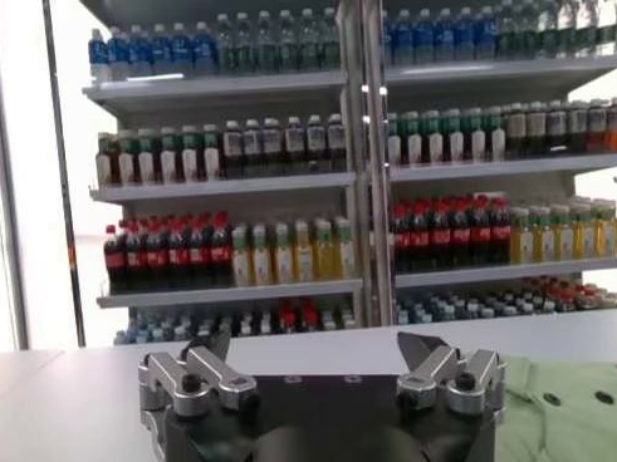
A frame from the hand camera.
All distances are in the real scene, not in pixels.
distance from the spot at pixel [87, 162] to the spot at pixel [103, 360] is roughly 4.9 feet
From the lens, the spot at pixel [87, 162] is about 6.0 feet away.
The z-distance from the camera to the spot at pixel [538, 74] is 4.9 feet.
The distance from the camera to the spot at pixel [132, 249] is 4.4 feet.
Weighing the spot at pixel [19, 32] against the spot at pixel [489, 84] for camera distance, the nearer is the spot at pixel [489, 84].
Depth-wise, of the spot at pixel [60, 32] and the spot at pixel [103, 360], the nearer is the spot at pixel [103, 360].
